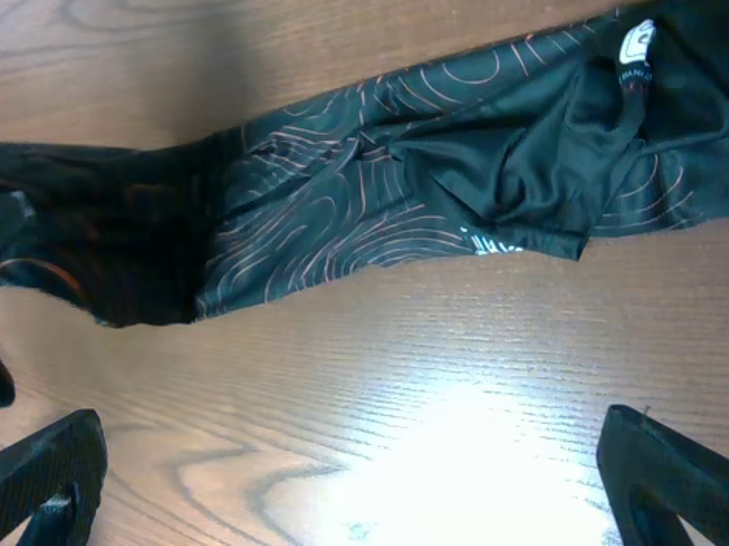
<question>From the camera's view, which way should the gripper move to reach the white logo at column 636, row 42: right or left?</question>
<answer>right</answer>
<question>With columns numbered from the left edge, is the column shift that would bring the white logo to the centre negative or positive?</question>
<answer>negative</answer>
